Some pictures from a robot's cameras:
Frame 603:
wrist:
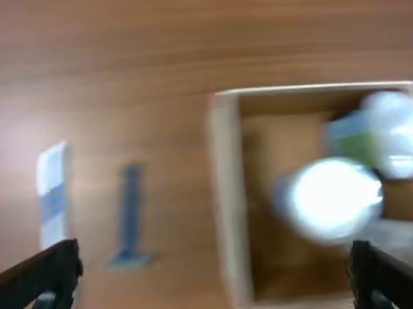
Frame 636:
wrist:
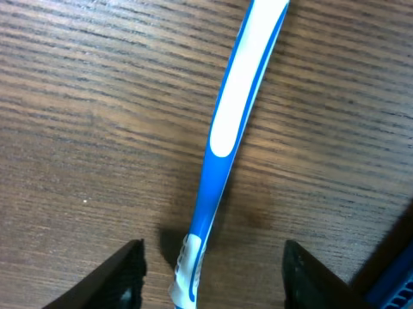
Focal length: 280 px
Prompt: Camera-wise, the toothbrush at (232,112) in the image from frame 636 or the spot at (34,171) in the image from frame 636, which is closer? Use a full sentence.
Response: Of the toothbrush at (232,112) in the image from frame 636 and the spot at (34,171) in the image from frame 636, the shallower in depth is the toothbrush at (232,112) in the image from frame 636.

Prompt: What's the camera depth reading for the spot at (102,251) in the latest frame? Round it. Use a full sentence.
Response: From the lens, the spot at (102,251) in the latest frame is about 12cm away.

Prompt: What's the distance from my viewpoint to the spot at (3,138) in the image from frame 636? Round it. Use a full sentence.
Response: Relative to the camera, the spot at (3,138) in the image from frame 636 sits at a depth of 10cm.

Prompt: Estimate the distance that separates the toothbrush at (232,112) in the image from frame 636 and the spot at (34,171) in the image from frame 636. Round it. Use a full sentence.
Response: The distance of the toothbrush at (232,112) in the image from frame 636 from the spot at (34,171) in the image from frame 636 is about 8cm.

